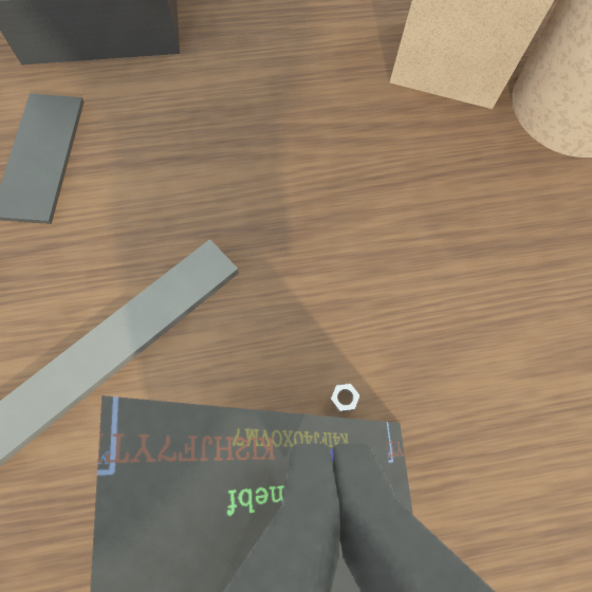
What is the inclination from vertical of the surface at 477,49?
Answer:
around 0 degrees
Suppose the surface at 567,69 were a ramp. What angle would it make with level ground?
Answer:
around 87 degrees
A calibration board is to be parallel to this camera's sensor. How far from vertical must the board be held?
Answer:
around 70 degrees
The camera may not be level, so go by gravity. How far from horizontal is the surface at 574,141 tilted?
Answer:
around 87 degrees
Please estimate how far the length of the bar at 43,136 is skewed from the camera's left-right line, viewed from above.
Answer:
around 86 degrees
